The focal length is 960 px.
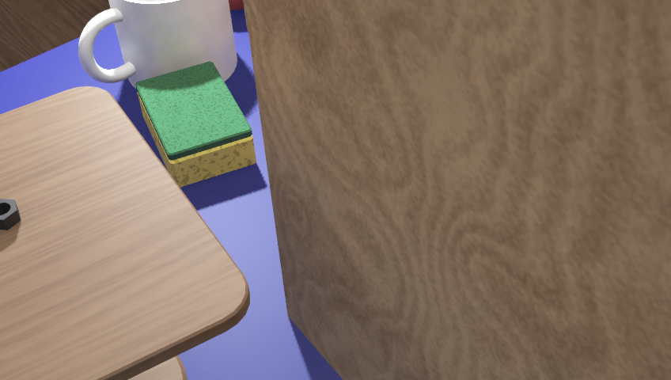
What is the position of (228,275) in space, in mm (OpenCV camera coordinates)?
(-44, 35, 394)

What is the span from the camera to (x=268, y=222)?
605 mm

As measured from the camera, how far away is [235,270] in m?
0.40

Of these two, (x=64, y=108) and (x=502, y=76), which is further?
(x=64, y=108)

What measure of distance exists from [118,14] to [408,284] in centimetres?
36.8

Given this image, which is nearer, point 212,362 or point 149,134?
point 212,362

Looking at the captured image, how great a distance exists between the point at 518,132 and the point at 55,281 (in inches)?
8.39

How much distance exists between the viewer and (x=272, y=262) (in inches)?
22.80

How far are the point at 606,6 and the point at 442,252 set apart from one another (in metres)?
0.14

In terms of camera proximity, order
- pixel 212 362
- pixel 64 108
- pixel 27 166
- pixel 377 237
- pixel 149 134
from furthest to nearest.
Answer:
pixel 149 134 → pixel 212 362 → pixel 64 108 → pixel 27 166 → pixel 377 237

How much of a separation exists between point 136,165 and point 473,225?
18.8cm

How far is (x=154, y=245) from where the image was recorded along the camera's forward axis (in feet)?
1.34

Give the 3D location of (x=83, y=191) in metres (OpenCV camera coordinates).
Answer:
(-0.115, 0.001, 0.437)

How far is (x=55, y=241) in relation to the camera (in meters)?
0.41

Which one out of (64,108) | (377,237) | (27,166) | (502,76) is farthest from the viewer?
(64,108)

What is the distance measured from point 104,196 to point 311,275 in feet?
0.37

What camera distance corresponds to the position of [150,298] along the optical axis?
387mm

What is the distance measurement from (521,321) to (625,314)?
56 millimetres

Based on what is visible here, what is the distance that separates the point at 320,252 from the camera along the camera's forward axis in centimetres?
46.0

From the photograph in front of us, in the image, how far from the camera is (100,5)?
2594 mm

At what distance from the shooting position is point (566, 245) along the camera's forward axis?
283mm

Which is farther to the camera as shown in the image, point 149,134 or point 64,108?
point 149,134

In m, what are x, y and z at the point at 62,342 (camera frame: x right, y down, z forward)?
(-0.106, 0.059, 0.373)
